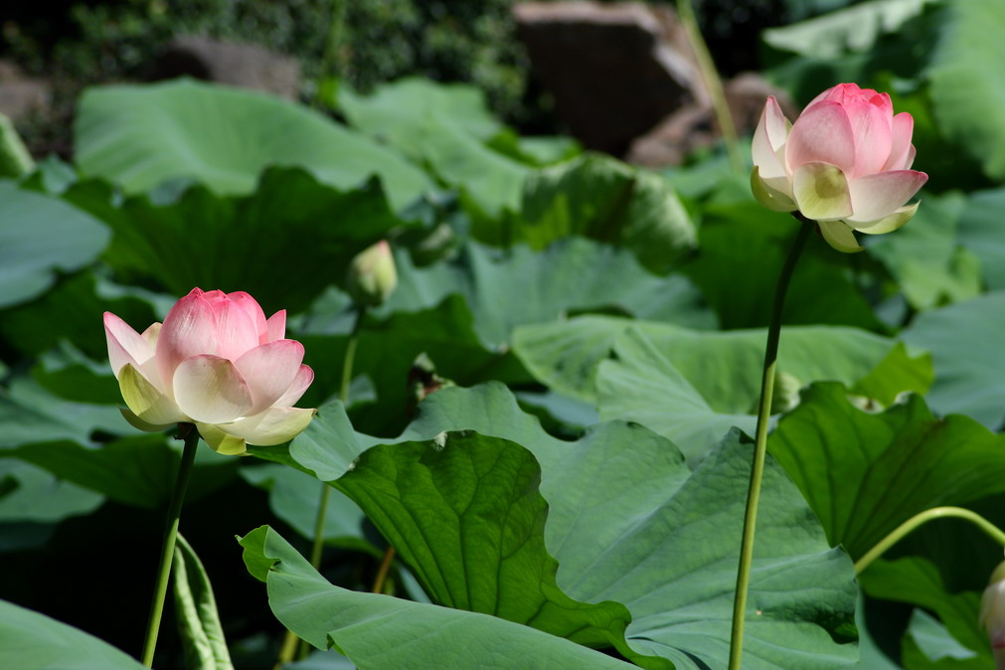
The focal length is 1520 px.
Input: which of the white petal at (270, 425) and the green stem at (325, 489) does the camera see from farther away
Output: The green stem
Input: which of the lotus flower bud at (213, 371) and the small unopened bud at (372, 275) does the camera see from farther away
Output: The small unopened bud
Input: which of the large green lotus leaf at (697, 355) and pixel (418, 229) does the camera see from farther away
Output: Pixel (418, 229)
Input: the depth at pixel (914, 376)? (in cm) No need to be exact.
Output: 191cm
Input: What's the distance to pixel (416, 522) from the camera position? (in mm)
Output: 1349mm
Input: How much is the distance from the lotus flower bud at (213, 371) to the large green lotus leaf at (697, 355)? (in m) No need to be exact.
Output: 0.98m
